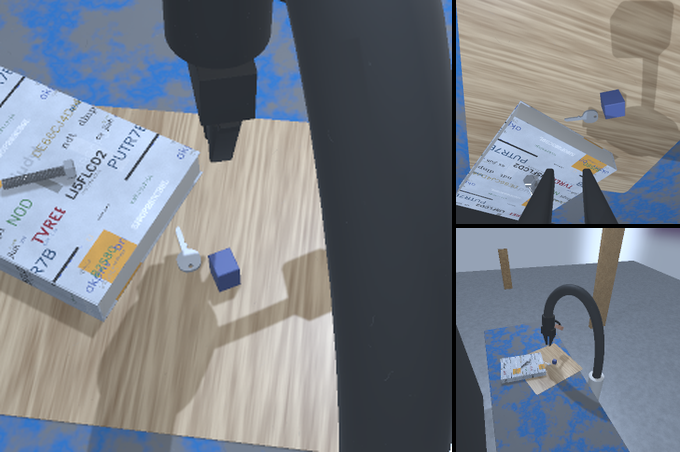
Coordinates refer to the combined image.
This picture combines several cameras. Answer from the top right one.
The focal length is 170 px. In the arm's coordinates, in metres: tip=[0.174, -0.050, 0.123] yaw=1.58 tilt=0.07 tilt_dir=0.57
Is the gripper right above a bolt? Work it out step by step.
Bolt: at (530, 183)
Going straight down, the gripper lands at: (565, 91)
Error right in the image ≈ -0.055 m
Error up in the image ≈ -0.121 m
Image right, in the arm's axes = (cos(yaw), sin(yaw)) = (cos(1.58), sin(1.58)) = (-0.009, 1.000)
Image up, in the arm's axes = (-sin(yaw), cos(yaw)) = (-1.000, -0.009)
Move = error right * image right + error up * image up = -0.055 * (-0.009, 1.000) + (-0.121) * (-1.000, -0.009) = (0.121, -0.054) m
New position = tip + move = (0.174, -0.050) + (0.121, -0.054) = (0.295, -0.104) m
Distance to move = sqrt(0.121^2 + (-0.054)^2) = 0.133 m
Lined up (within 0.02 m)? 0.133 >= 0.02, so no
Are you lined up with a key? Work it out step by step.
Key: at (586, 117)
Going straight down, the gripper lands at: (565, 91)
Error right in the image ≈ 0.026 m
Error up in the image ≈ -0.037 m
Image right, in the arm's axes = (cos(yaw), sin(yaw)) = (cos(1.58), sin(1.58)) = (-0.009, 1.000)
Image up, in the arm's axes = (-sin(yaw), cos(yaw)) = (-1.000, -0.009)
Move = error right * image right + error up * image up = 0.026 * (-0.009, 1.000) + (-0.037) * (-1.000, -0.009) = (0.037, 0.026) m
New position = tip + move = (0.174, -0.050) + (0.037, 0.026) = (0.211, -0.024) m
Distance to move = sqrt(0.037^2 + 0.026^2) = 0.045 m
Lined up (within 0.02 m)? 0.045 >= 0.02, so no
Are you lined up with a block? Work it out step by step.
Block: at (612, 104)
Going straight down, the gripper lands at: (565, 91)
Error right in the image ≈ 0.050 m
Error up in the image ≈ 0.000 m
Image right, in the arm's axes = (cos(yaw), sin(yaw)) = (cos(1.58), sin(1.58)) = (-0.009, 1.000)
Image up, in the arm's axes = (-sin(yaw), cos(yaw)) = (-1.000, -0.009)
Move = error right * image right + error up * image up = 0.050 * (-0.009, 1.000) + 0.000 * (-1.000, -0.009) = (0.000, 0.050) m
New position = tip + move = (0.174, -0.050) + (0.000, 0.050) = (0.174, 0.000) m
Distance to move = sqrt(0.000^2 + 0.050^2) = 0.050 m
Lined up (within 0.02 m)? 0.050 >= 0.02, so no
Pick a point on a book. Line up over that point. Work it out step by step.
Book: at (531, 156)
Going straight down, the gripper lands at: (565, 91)
Error right in the image ≈ -0.050 m
Error up in the image ≈ -0.080 m
Image right, in the arm's axes = (cos(yaw), sin(yaw)) = (cos(1.58), sin(1.58)) = (-0.009, 1.000)
Image up, in the arm's axes = (-sin(yaw), cos(yaw)) = (-1.000, -0.009)
Move = error right * image right + error up * image up = -0.050 * (-0.009, 1.000) + (-0.080) * (-1.000, -0.009) = (0.080, -0.049) m
New position = tip + move = (0.174, -0.050) + (0.080, -0.049) = (0.254, -0.099) m
Distance to move = sqrt(0.080^2 + (-0.049)^2) = 0.094 m
Lined up before the move (within 0.02 m)? 0.094 >= 0.02, so no
